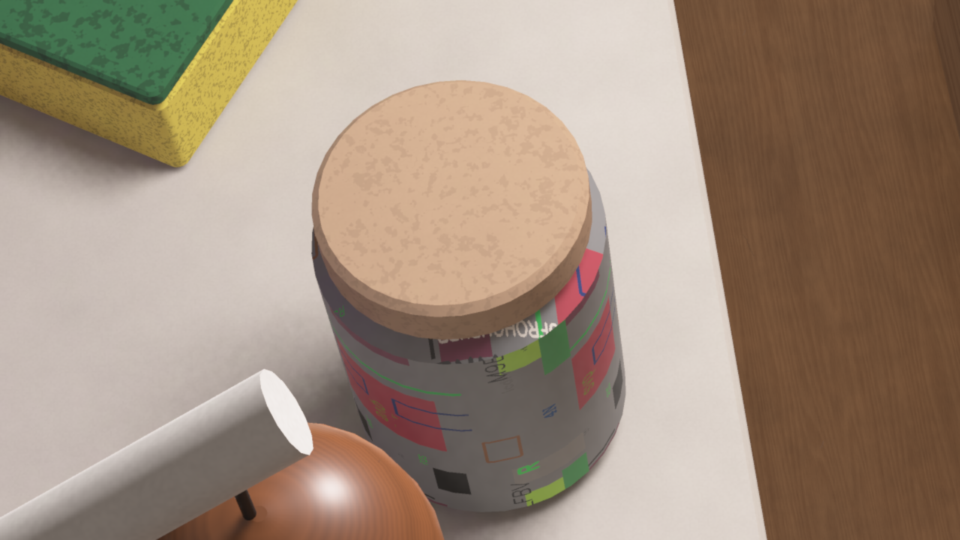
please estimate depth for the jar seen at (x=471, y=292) 62.1 cm.
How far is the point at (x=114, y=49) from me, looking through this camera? 75.5 cm.
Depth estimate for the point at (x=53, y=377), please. 74.7 cm.
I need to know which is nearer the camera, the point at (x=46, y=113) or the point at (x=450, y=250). The point at (x=450, y=250).
